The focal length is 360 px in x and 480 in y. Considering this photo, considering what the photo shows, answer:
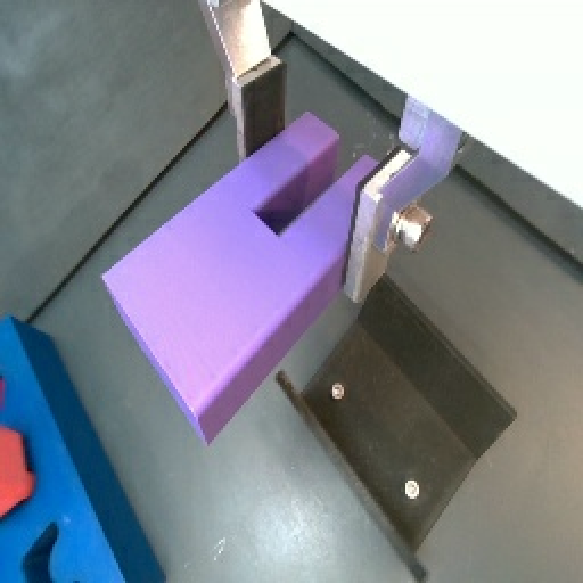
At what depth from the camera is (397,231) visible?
0.12 meters

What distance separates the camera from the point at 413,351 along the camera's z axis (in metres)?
0.28

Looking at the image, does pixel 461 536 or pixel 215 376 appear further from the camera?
pixel 461 536

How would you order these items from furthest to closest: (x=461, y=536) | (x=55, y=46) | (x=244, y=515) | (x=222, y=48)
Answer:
(x=55, y=46), (x=244, y=515), (x=461, y=536), (x=222, y=48)

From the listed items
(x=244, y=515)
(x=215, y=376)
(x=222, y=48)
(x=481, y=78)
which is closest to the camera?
(x=481, y=78)

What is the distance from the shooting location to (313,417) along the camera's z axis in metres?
0.24

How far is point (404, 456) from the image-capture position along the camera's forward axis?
0.27 meters

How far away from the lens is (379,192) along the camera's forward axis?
0.11 m

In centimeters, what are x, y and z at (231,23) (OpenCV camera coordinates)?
(-2.1, -7.8, 13.7)

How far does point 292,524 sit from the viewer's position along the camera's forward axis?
27.6 cm

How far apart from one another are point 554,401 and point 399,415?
11.4 centimetres

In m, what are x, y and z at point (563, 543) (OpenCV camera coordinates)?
(0.189, 0.127, 0.240)

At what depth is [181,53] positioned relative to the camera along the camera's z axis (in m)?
0.39

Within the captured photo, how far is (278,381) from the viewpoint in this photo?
237mm

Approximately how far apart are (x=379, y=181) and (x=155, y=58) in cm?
35.4

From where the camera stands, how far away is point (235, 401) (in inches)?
4.65

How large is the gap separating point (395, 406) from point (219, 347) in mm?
207

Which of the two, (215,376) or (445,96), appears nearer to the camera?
(445,96)

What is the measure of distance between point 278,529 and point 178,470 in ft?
0.31

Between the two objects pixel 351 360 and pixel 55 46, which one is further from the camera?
pixel 55 46

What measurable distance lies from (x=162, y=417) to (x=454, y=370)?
24.7 cm

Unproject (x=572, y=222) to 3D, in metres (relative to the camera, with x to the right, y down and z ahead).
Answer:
(0.231, -0.043, 0.283)

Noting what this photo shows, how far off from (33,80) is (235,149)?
0.20 metres
